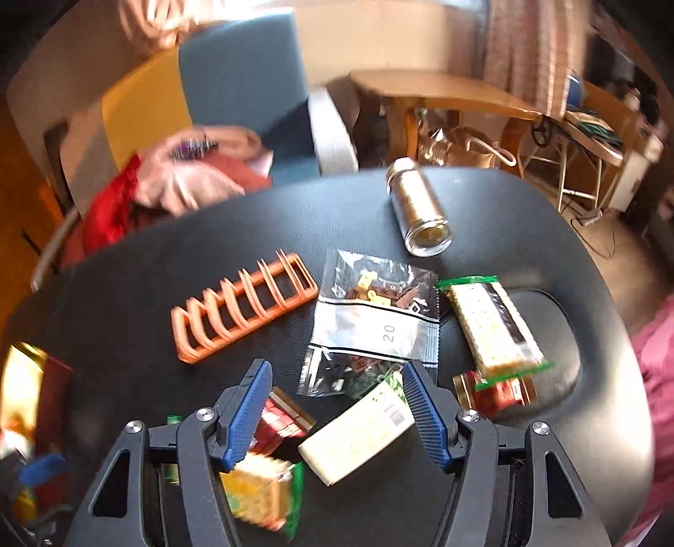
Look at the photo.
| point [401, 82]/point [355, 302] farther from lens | Point [401, 82]. |
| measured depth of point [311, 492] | 142mm. |
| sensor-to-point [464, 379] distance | 160mm. |
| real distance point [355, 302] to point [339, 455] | 110mm. |
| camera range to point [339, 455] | 127mm. |
